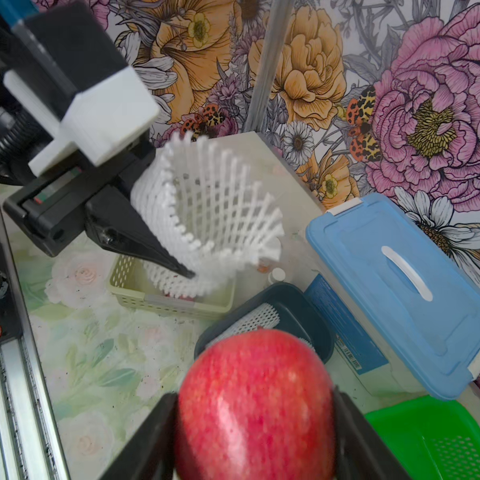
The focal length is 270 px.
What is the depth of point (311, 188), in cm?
85.1
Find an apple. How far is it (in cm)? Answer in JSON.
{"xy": [253, 425], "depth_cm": 7.3}
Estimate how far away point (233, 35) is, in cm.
68.7
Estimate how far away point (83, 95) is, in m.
0.105
